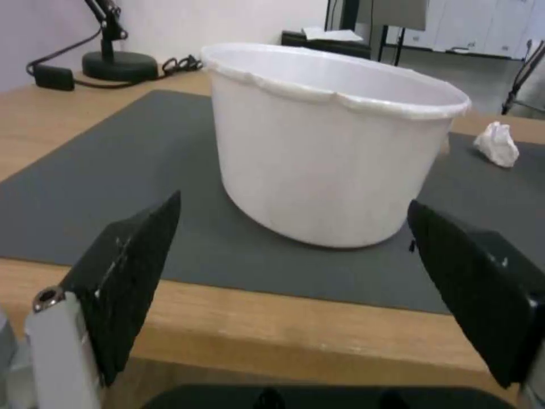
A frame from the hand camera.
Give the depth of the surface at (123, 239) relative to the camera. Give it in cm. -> 8.7cm.
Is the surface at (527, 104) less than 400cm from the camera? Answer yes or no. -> Yes.
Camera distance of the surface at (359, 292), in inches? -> 7.4in.
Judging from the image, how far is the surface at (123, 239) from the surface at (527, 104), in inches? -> 94.5in.
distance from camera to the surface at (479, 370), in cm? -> 15.6cm.
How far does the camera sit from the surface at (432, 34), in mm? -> 2521mm.
